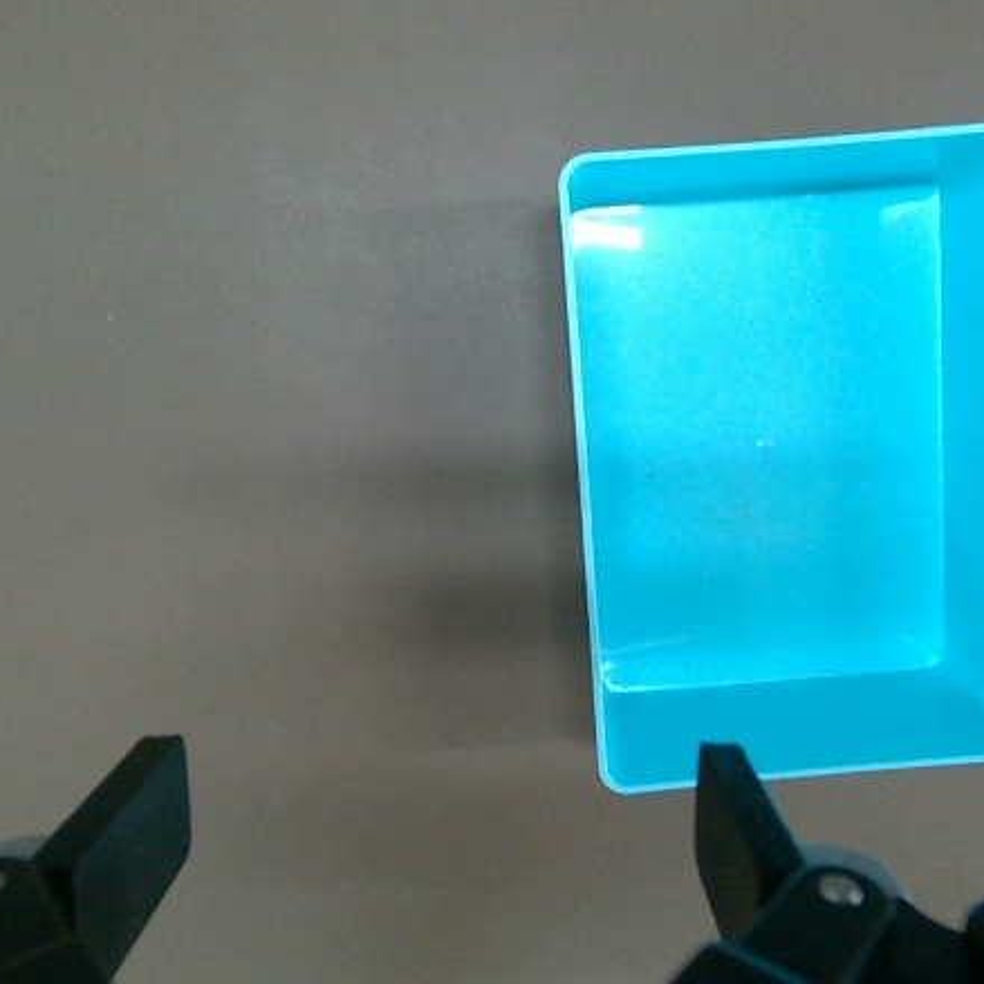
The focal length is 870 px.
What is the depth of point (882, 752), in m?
0.462
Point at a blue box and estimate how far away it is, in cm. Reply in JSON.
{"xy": [819, 323], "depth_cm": 51.5}
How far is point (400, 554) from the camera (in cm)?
52.9
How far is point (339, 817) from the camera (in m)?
0.548
